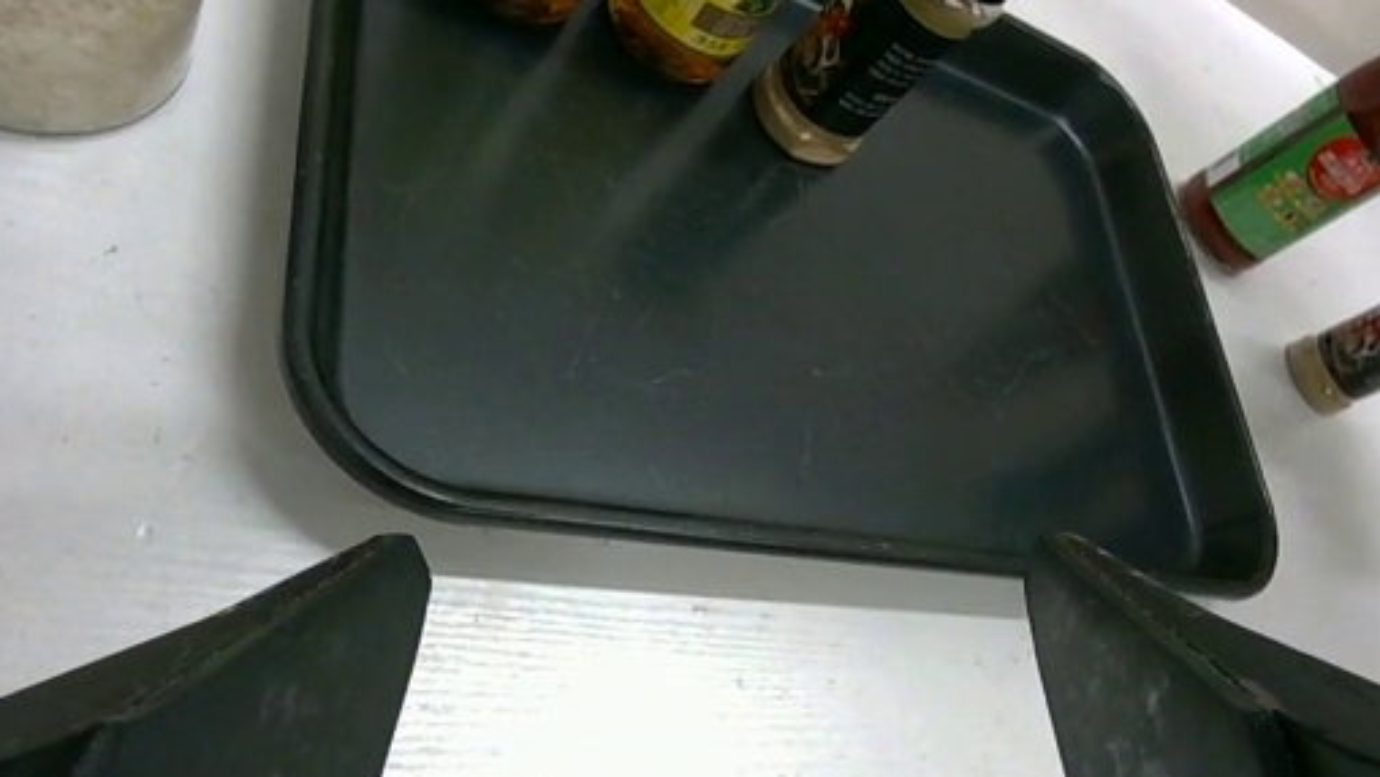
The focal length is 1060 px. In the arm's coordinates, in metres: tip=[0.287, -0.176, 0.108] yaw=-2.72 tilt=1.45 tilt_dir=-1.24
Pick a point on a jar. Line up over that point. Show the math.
Jar: pixel (82, 52)
Where the gripper would land: (464, 719)
Offset right in the picture ≈ -0.103 m
Offset up in the picture ≈ 0.104 m
Picture right, in the arm's axes = (cos(yaw), sin(yaw)) = (cos(-2.72), sin(-2.72)) = (-0.912, -0.409)
Picture up, in the arm's axes = (-sin(yaw), cos(yaw)) = (0.409, -0.912)
Move = offset right × picture right + offset up × picture up = -0.103 × (-0.912, -0.409) + 0.104 × (0.409, -0.912) = (0.136, -0.053) m
Target = tip + move = (0.287, -0.176) + (0.136, -0.053) = (0.423, -0.229) m
Length of the move = √(0.136² + (-0.053)²) = 0.146 m
Lined up to begin with (within 0.02 m)? 0.146 ≥ 0.02, so no
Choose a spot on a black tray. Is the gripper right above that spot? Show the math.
Black tray: pixel (577, 311)
Where the gripper would land: (464, 719)
Offset right in the picture ≈ 0.013 m
Offset up in the picture ≈ 0.107 m
Picture right, in the arm's axes = (cos(yaw), sin(yaw)) = (cos(-2.72), sin(-2.72)) = (-0.912, -0.409)
Picture up, in the arm's axes = (-sin(yaw), cos(yaw)) = (0.409, -0.912)
Move = offset right × picture right + offset up × picture up = 0.013 × (-0.912, -0.409) + 0.107 × (0.409, -0.912) = (0.032, -0.103) m
Target = tip + move = (0.287, -0.176) + (0.032, -0.103) = (0.319, -0.279) m
Length of the move = √(0.032² + (-0.103)²) = 0.108 m
Lined up (within 0.02 m)? 0.108 ≥ 0.02, so no
